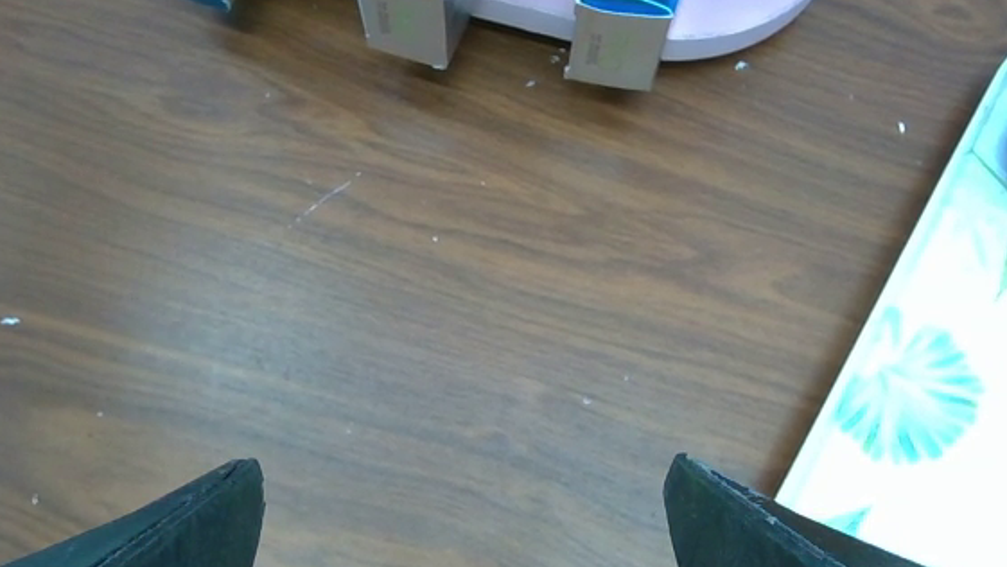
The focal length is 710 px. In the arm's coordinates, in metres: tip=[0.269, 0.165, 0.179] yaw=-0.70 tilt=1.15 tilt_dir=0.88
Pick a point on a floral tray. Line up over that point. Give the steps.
Floral tray: pixel (910, 463)
Where the gripper would land: (475, 533)
Error right in the picture ≈ 0.190 m
Error up in the picture ≈ 0.029 m
Picture right, in the arm's axes = (cos(yaw), sin(yaw)) = (cos(-0.70), sin(-0.70)) = (0.765, -0.644)
Picture up, in the arm's axes = (-sin(yaw), cos(yaw)) = (0.644, 0.765)
Move = error right × picture right + error up × picture up = 0.190 × (0.765, -0.644) + 0.029 × (0.644, 0.765) = (0.164, -0.100) m
New position = tip + move = (0.269, 0.165) + (0.164, -0.100) = (0.433, 0.065) m
Distance to move = √(0.164² + (-0.100)²) = 0.192 m
Lined up before moving (within 0.02 m)? 0.192 ≥ 0.02, so no
